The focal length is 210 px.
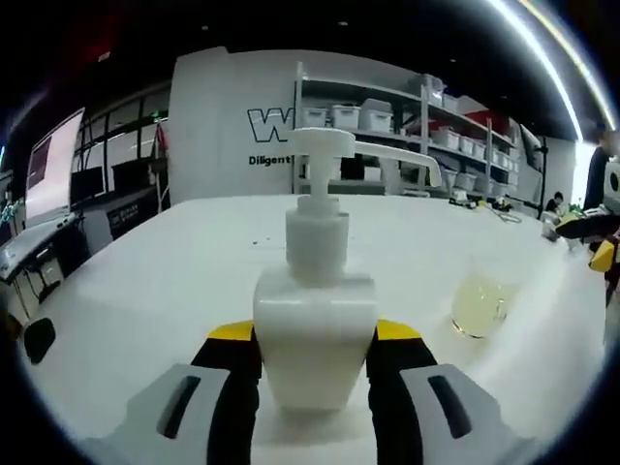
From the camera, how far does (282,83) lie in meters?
2.192

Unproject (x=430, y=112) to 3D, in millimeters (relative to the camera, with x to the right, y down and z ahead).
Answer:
(1677, -1737, 2238)

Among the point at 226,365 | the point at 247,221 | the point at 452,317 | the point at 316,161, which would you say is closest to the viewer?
the point at 226,365

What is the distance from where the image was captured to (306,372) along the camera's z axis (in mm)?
99

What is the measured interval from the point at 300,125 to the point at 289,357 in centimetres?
214.7

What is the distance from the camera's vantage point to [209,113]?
2086mm

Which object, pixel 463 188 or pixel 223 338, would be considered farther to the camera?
pixel 463 188

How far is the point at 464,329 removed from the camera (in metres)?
0.184

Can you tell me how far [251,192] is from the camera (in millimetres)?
2647

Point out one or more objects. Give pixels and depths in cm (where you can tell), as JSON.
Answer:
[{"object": "white table", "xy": [174, 281], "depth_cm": 28.1}, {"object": "white pump bottle", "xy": [315, 320], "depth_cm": 8.5}, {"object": "clear cup", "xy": [480, 305]}]

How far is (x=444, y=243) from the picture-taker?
45.8 cm

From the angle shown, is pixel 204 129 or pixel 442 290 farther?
pixel 204 129

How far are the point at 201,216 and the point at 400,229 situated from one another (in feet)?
2.163

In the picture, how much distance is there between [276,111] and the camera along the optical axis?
234.2 cm

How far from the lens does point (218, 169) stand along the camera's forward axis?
2.393 meters

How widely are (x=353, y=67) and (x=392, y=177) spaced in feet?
6.055

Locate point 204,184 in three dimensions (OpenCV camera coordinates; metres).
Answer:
(-1.442, -0.643, 2.384)

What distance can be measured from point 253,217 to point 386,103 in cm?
214.6
